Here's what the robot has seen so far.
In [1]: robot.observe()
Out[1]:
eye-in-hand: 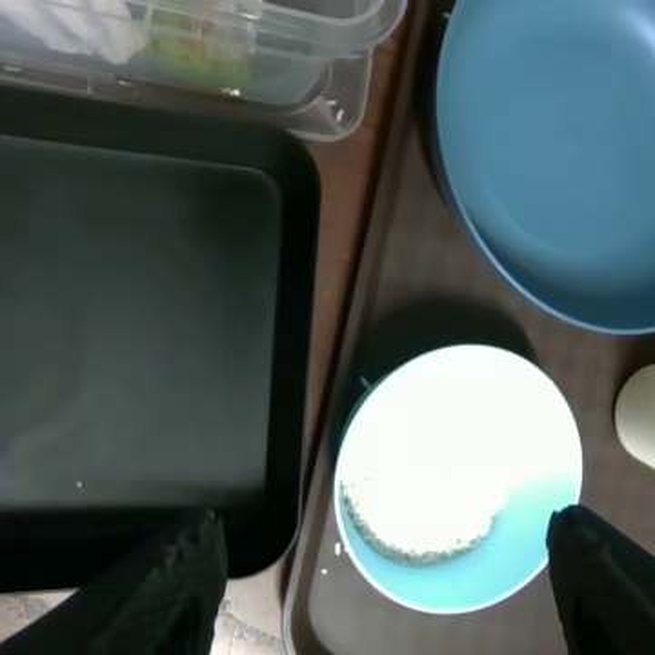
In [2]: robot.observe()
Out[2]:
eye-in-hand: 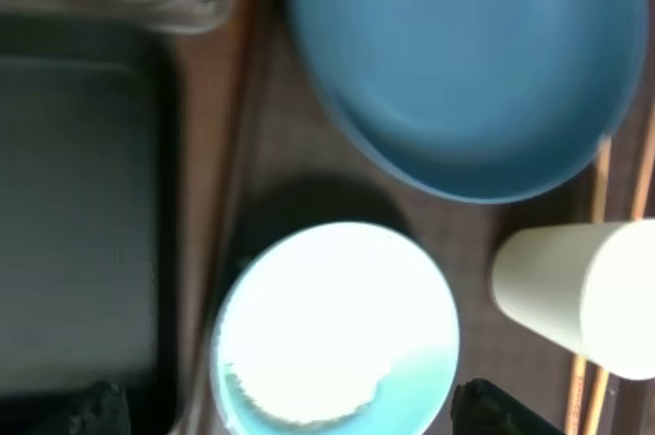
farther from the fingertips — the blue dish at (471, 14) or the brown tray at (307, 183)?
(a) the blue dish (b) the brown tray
(a) the blue dish

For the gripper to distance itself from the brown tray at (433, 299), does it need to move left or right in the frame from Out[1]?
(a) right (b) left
(b) left

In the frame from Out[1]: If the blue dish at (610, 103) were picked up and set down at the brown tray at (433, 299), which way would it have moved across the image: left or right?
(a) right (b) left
(b) left

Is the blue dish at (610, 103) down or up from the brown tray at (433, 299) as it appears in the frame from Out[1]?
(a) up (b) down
(a) up

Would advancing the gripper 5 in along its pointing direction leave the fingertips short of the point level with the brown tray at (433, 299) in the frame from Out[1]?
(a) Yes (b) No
(a) Yes

